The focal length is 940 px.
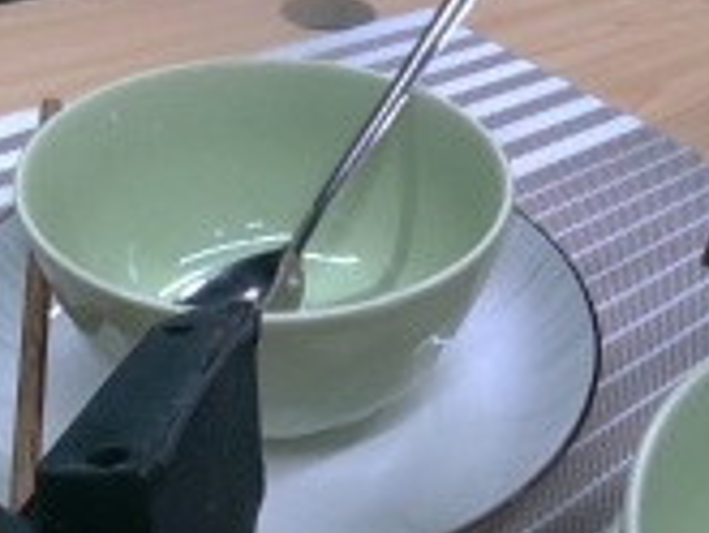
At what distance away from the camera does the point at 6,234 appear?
0.28 metres

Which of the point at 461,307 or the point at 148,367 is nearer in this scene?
the point at 148,367

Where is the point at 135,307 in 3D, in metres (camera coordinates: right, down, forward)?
(-0.044, 0.009, 0.194)

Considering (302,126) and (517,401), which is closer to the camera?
(517,401)

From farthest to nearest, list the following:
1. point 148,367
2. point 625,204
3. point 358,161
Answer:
point 625,204 > point 358,161 > point 148,367

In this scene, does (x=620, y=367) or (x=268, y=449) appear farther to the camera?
(x=620, y=367)

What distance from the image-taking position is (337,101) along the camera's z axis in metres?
0.28

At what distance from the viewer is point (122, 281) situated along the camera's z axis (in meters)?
0.26

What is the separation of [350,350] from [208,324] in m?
0.11

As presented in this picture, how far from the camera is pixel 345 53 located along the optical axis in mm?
462

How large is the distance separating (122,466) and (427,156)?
8.38 inches

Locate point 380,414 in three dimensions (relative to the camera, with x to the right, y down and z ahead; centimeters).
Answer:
(0.7, 4.1, 25.8)

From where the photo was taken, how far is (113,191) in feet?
0.87

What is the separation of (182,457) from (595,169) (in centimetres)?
33.4

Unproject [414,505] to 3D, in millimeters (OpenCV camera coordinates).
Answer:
(15, 60, 232)

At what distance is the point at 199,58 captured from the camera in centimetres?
45.0

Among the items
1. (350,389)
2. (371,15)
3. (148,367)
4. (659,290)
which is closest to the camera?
(148,367)

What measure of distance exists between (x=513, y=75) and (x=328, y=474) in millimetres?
268

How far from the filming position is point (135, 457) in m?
0.07

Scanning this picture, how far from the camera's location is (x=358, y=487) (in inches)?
9.43

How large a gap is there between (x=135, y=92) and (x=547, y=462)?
0.15 meters

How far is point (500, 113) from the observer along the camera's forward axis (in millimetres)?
421

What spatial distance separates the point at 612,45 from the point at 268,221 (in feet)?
0.90
